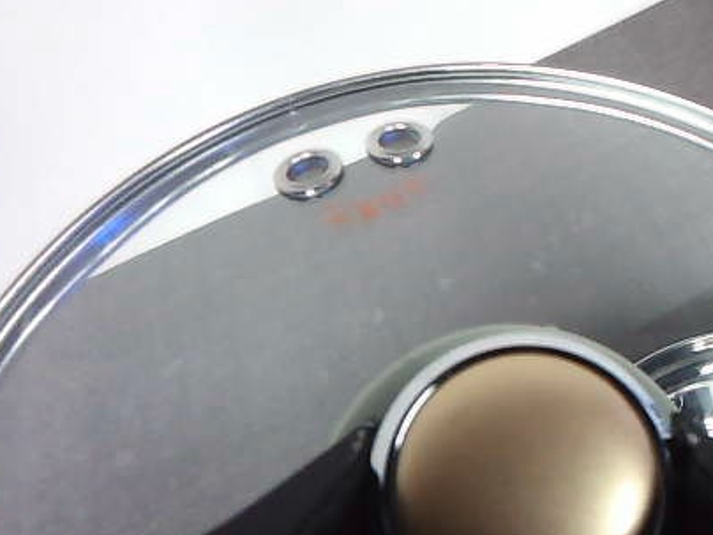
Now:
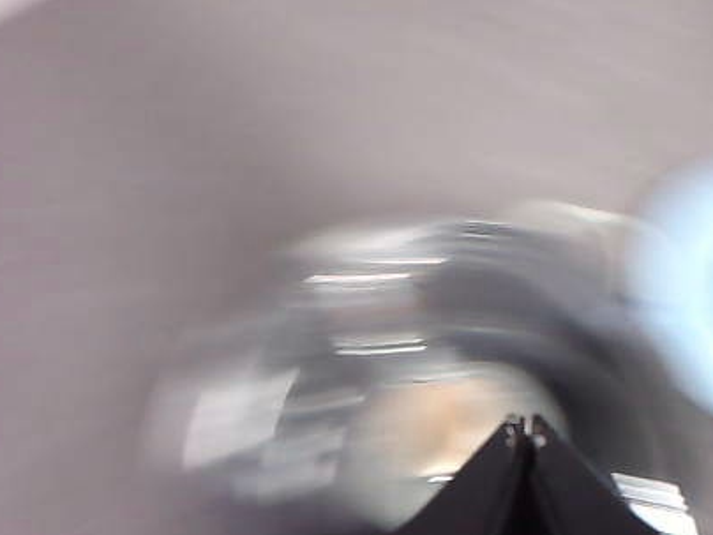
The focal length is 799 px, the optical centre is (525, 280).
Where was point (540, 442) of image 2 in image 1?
on the gripper
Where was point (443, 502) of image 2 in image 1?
on the gripper
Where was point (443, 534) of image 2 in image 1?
on the gripper
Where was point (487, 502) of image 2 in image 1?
on the gripper
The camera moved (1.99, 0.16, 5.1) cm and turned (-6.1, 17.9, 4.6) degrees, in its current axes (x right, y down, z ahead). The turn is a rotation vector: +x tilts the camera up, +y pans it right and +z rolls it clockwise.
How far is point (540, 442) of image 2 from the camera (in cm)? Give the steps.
Same point in image 1: it moves with the camera, so can't triangulate
Estimated depth ≈ 11.9 cm
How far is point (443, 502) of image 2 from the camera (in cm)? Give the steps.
Same point in image 1: it moves with the camera, so can't triangulate
Estimated depth ≈ 9.9 cm
